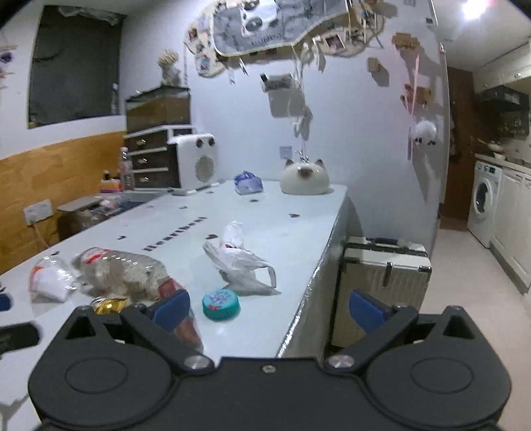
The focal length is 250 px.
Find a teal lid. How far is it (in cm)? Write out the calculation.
Pixel: (221, 304)
Edge pixels: (202, 309), (239, 301)
Apparent size = sqrt((239 - 202)**2 + (309 - 301)**2) = 38 px
Real size ~ 4.8 cm
Depth = focal length * real size / apparent size = 250 * 4.8 / 38 = 31.6 cm
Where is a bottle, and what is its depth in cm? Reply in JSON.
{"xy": [122, 271], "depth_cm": 30.2}
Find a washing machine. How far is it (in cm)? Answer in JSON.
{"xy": [482, 202], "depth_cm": 184.1}
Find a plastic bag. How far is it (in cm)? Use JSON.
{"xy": [242, 262], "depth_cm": 33.8}
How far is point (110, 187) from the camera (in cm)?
111.5
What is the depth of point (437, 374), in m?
0.043
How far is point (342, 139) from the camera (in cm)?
90.5
